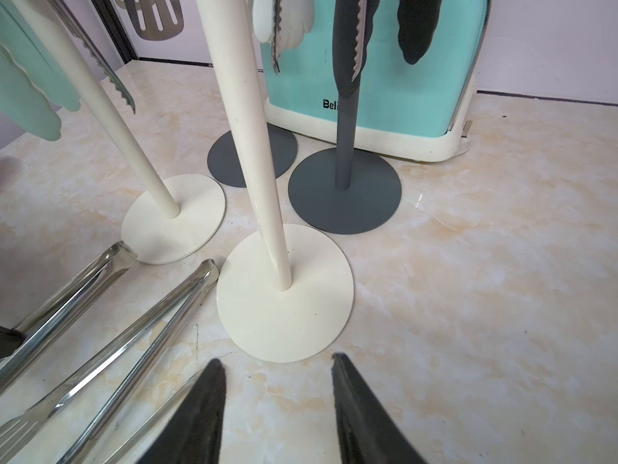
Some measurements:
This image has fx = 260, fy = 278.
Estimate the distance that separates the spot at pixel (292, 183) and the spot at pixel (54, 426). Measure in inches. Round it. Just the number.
13

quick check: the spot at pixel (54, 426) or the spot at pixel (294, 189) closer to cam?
spot at pixel (54, 426)

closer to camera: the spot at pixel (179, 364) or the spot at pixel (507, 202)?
spot at pixel (179, 364)

